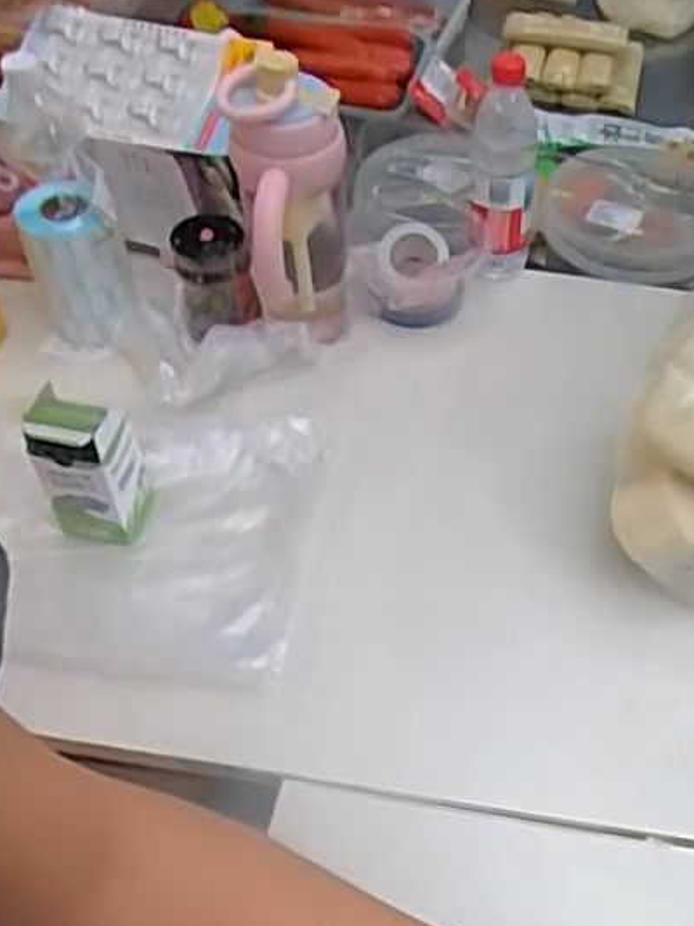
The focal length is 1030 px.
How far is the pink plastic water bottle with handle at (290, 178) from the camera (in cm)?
91.3
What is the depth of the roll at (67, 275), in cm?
95.9
